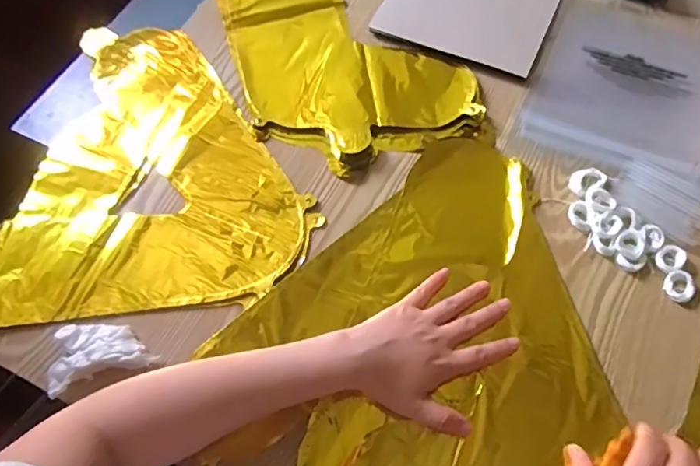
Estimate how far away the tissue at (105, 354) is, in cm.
45.0
